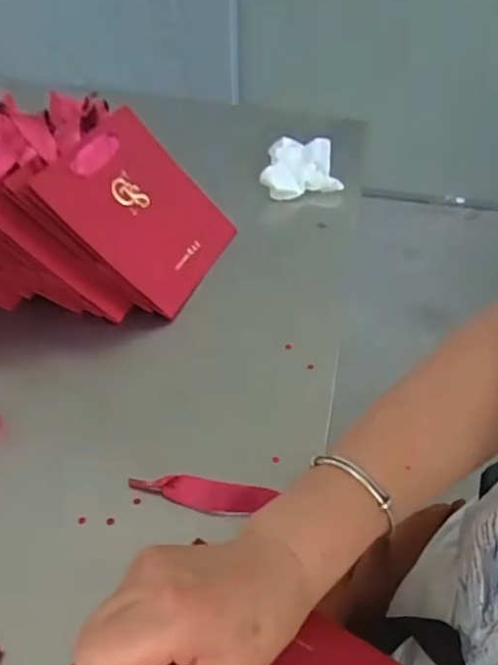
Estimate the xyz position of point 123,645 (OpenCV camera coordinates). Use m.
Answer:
(-0.051, 0.125, 0.220)

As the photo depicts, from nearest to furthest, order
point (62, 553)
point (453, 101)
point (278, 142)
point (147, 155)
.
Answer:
point (62, 553) < point (147, 155) < point (278, 142) < point (453, 101)

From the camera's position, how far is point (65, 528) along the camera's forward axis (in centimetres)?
45.9

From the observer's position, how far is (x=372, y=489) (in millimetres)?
297

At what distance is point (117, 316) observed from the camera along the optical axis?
49.5 cm

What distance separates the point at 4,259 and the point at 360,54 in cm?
41.3

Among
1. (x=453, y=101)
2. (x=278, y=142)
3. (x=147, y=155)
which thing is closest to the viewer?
(x=147, y=155)

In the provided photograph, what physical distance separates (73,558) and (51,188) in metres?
0.285

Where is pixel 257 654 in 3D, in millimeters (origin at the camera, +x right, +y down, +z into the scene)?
(3, 143, 240)

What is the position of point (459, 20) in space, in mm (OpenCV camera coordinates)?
(216, -308, 655)

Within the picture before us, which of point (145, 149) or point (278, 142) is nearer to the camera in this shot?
point (145, 149)

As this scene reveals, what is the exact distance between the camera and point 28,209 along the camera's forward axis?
1.576ft

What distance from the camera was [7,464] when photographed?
17.56 inches

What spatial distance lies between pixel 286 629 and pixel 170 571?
0.207ft

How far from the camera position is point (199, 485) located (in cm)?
36.2

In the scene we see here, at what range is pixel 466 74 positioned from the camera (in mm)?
747

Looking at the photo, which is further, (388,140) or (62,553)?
(388,140)

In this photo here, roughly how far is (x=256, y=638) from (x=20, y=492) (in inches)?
10.74

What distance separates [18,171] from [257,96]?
330 mm

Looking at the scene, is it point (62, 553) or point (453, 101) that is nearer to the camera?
point (62, 553)

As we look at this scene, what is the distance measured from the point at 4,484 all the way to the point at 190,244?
25.8 cm

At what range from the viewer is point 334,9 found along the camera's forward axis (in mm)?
568

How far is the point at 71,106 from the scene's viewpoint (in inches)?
21.68
